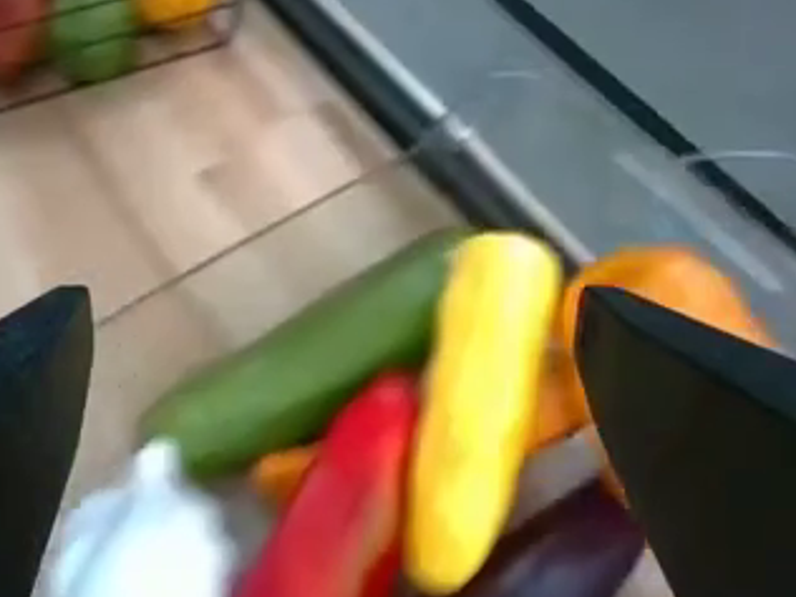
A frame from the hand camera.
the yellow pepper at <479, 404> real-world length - 12.0 centimetres
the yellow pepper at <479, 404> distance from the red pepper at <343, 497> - 5.3 centimetres
